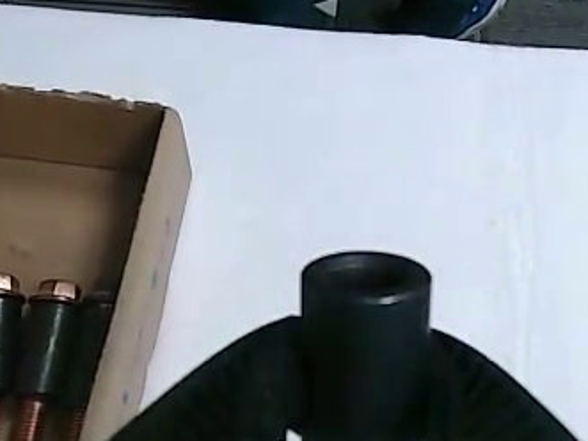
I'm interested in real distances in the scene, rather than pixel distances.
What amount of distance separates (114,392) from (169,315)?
0.182ft

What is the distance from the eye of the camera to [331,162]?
358 mm

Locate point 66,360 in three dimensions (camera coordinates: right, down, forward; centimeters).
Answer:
(-8.4, 5.2, 31.1)

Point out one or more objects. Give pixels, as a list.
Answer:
- black sleeve (363, 338)

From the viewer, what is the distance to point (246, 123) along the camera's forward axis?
36.9 cm

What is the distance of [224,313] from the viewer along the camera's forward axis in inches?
12.84

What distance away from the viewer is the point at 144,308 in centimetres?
30.4

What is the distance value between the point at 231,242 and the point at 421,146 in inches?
3.80

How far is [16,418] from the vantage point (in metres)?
0.309

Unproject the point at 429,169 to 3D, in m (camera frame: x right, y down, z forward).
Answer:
(0.060, -0.023, 0.355)

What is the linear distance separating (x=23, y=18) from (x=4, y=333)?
0.540 feet

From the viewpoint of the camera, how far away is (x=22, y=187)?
1.160ft

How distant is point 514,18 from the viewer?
46.97 inches

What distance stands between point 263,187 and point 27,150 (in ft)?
0.330

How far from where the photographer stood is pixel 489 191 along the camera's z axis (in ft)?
1.148
